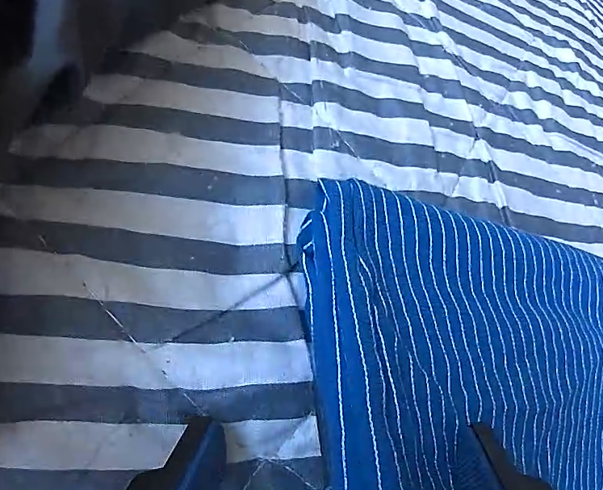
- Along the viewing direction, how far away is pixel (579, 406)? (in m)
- 0.152 m
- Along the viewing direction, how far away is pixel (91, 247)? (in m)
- 0.132 m
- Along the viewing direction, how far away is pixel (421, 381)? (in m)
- 0.135 m
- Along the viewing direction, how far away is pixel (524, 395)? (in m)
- 0.145 m
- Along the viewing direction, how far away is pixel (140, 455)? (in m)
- 0.118 m
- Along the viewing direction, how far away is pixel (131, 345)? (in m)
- 0.128 m
